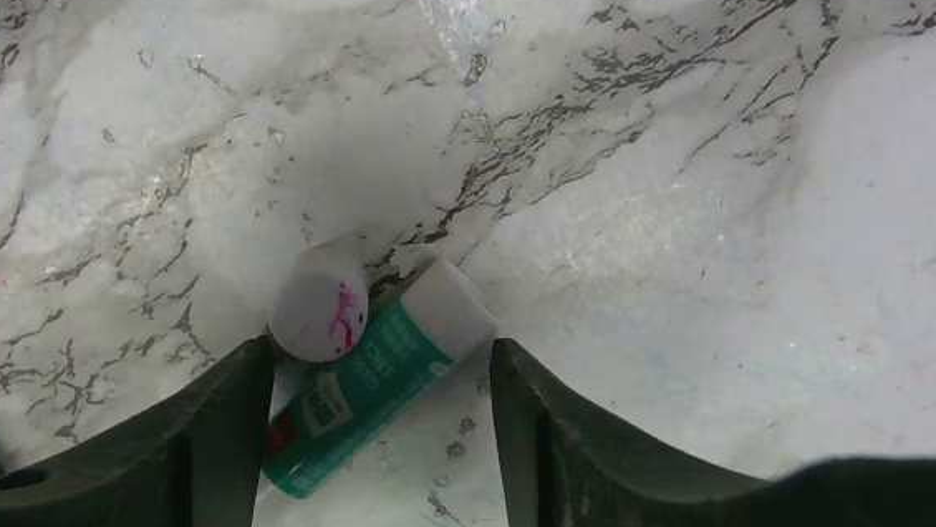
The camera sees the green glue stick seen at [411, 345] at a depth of 5.3 inches.
